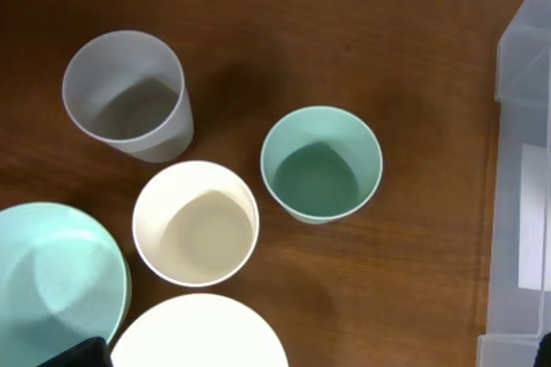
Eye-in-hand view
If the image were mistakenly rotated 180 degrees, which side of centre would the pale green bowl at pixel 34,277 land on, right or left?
Right.
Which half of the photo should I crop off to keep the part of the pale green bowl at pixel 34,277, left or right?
Right.
